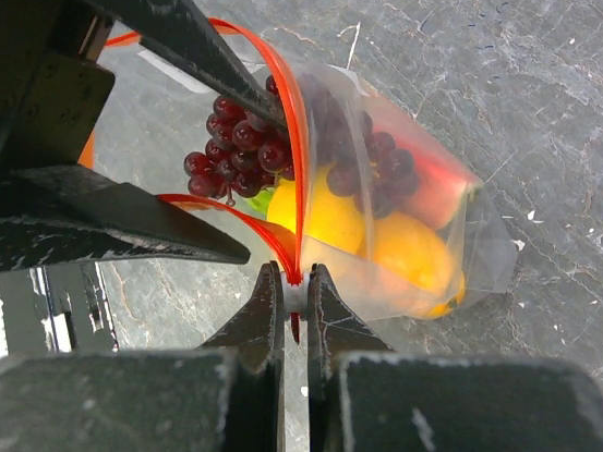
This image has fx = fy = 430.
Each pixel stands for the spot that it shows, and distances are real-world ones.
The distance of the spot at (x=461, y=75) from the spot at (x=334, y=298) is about 0.329 m.
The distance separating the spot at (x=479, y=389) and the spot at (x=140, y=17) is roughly 0.109 m.
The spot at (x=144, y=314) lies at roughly 0.390 m from the camera.
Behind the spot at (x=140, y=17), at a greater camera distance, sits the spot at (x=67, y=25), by 0.037 m.
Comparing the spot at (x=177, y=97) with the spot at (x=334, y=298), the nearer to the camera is the spot at (x=334, y=298).
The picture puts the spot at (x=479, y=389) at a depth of 0.033 m.
